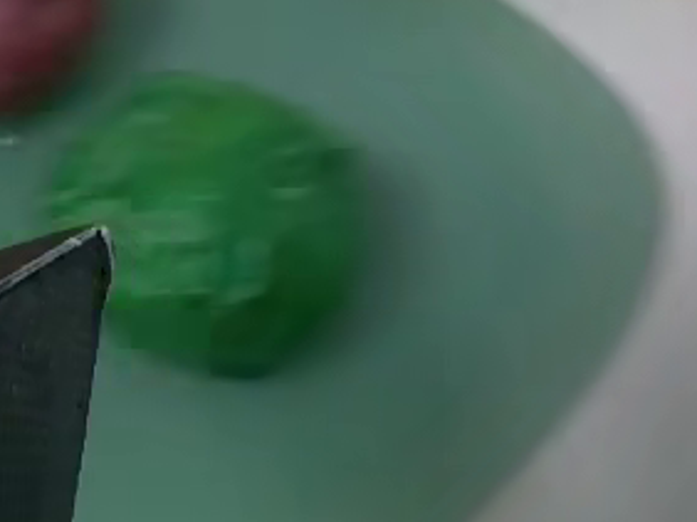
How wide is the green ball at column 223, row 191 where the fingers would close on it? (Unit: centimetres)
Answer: 5.8 centimetres, roughly.
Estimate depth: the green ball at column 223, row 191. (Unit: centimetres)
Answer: Approximately 16.8 centimetres.
